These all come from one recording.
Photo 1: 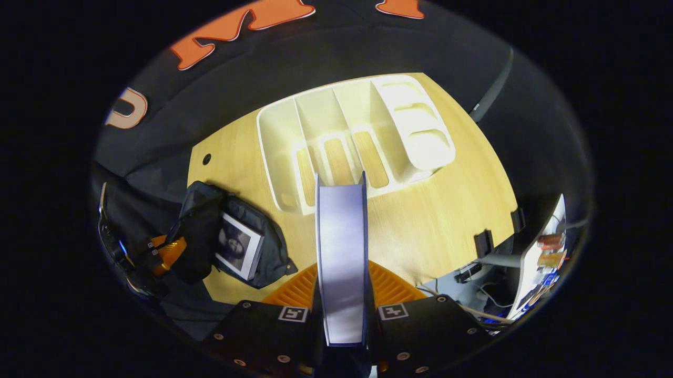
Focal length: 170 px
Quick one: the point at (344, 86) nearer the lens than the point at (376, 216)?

yep

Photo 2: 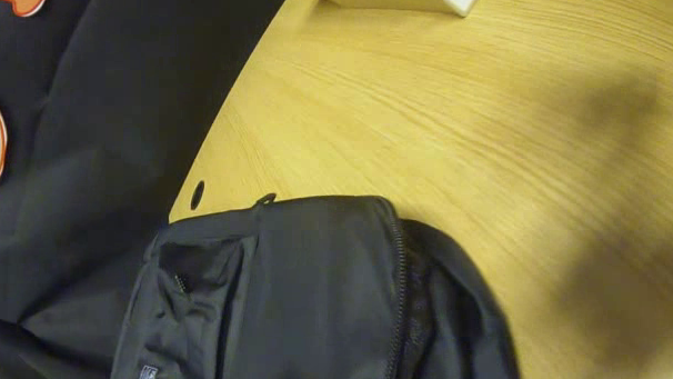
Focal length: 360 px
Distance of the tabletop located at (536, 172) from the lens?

15.7 cm

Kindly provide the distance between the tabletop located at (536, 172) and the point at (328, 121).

20.5 cm

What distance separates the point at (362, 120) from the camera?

28.4 cm

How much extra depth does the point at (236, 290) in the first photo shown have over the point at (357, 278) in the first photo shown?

28.6 cm

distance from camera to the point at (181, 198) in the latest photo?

67.7 cm

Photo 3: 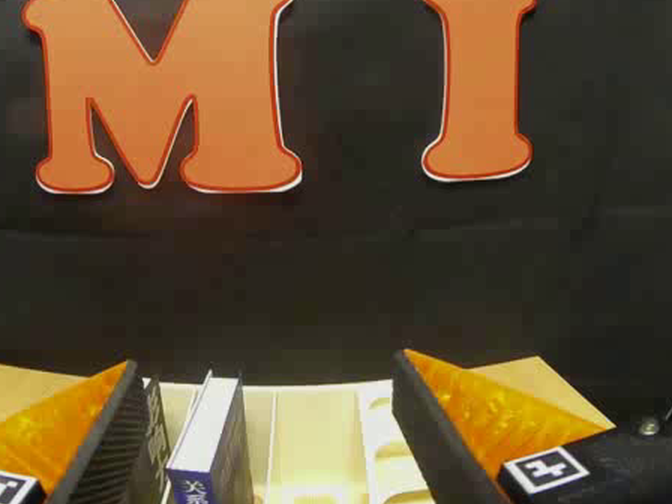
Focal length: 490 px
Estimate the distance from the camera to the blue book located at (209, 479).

30.6 cm

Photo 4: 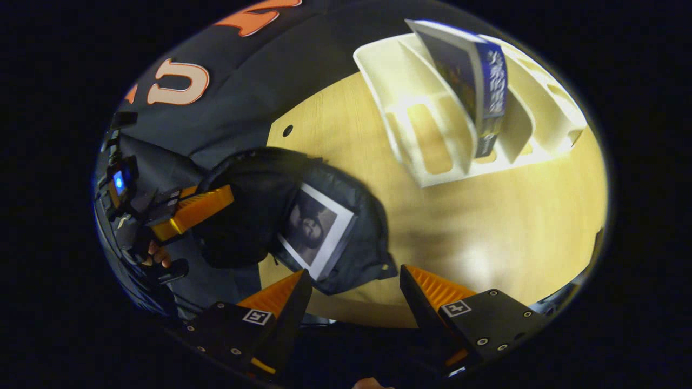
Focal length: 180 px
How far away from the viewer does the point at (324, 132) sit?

42.9 cm

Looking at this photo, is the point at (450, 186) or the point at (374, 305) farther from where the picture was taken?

the point at (374, 305)

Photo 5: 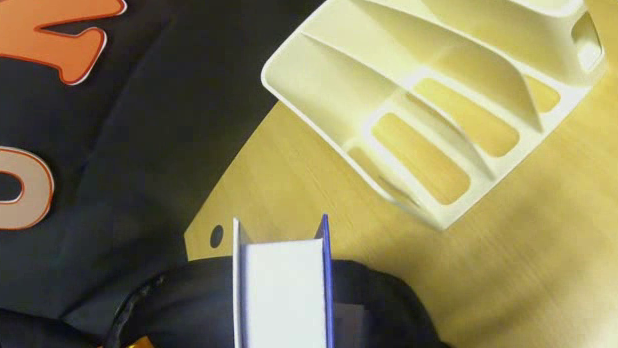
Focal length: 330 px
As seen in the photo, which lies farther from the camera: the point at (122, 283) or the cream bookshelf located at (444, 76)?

the point at (122, 283)

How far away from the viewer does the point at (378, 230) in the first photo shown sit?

36.7 cm

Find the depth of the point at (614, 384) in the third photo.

86.0 cm

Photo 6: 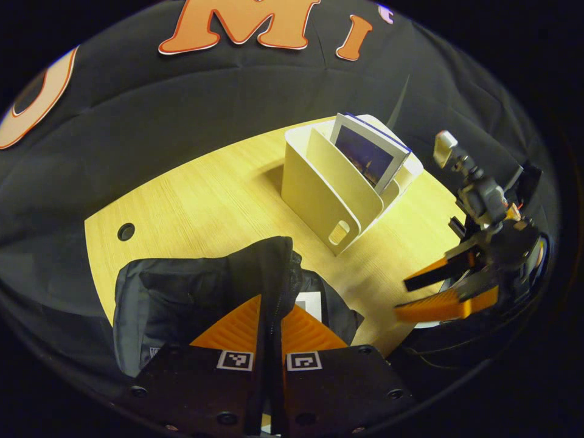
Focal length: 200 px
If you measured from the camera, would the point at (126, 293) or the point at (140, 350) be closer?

the point at (140, 350)

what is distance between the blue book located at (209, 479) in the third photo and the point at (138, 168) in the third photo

43.9 cm

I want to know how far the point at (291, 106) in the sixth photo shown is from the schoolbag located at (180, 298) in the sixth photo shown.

69.8 cm

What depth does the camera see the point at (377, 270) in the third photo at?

66.9 cm

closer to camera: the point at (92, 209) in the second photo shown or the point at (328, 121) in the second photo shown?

the point at (328, 121) in the second photo shown

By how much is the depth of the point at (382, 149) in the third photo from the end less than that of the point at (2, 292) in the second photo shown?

23.6 cm

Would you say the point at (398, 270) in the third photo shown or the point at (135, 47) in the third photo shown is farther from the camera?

the point at (398, 270) in the third photo shown

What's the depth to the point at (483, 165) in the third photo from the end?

21.6 cm

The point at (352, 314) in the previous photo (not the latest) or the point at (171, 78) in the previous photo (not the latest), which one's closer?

the point at (352, 314) in the previous photo (not the latest)

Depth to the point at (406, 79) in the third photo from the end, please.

23.6 cm

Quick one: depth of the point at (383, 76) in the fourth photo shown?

22.7 cm

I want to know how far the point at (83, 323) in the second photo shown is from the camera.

69.1 cm

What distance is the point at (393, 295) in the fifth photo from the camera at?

30.4 cm

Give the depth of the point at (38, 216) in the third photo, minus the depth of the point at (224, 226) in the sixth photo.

18.4 cm

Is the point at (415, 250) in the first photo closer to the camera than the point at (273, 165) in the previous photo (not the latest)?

yep

